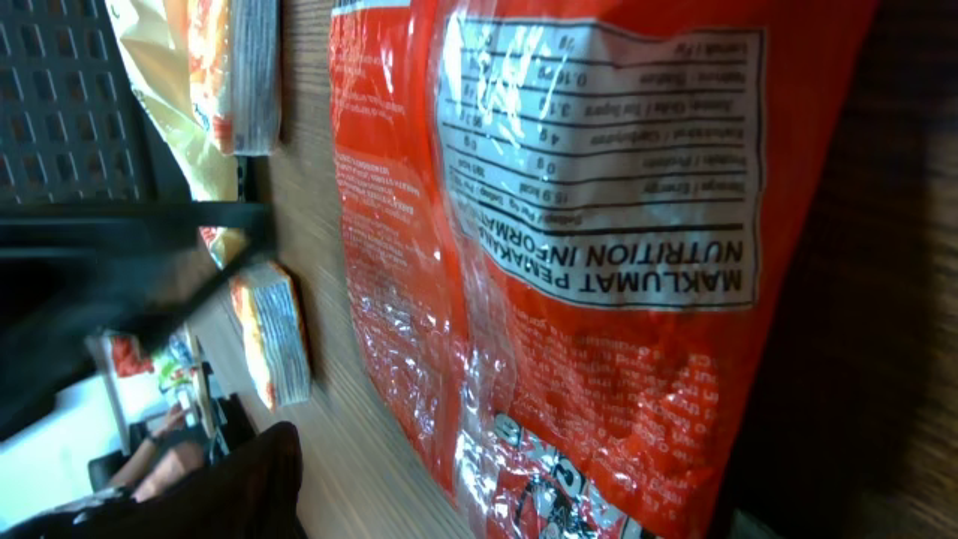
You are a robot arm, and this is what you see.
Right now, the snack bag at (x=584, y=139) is 6.5cm from the gripper tips.
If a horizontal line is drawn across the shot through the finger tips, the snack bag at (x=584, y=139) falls above it.
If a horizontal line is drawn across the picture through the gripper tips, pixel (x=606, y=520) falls below it.
